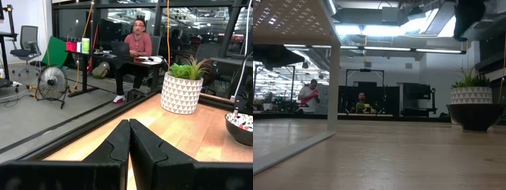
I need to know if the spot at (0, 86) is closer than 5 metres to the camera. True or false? true
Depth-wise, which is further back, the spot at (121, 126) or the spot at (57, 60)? the spot at (57, 60)
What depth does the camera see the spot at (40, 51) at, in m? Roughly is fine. 3.4 metres
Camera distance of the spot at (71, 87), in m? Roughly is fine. 3.2 metres
